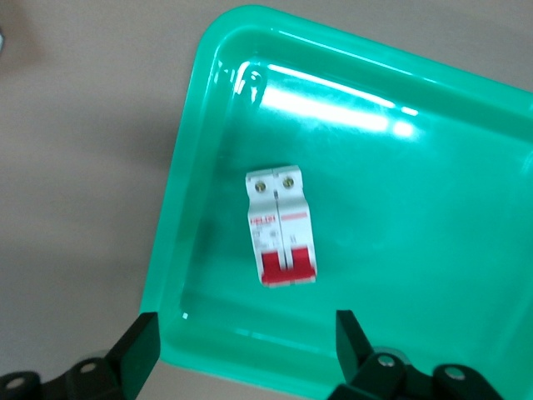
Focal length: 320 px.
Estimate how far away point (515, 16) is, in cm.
21.4
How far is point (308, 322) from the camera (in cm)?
27.1
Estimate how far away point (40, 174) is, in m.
0.24
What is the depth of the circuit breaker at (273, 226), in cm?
18.4
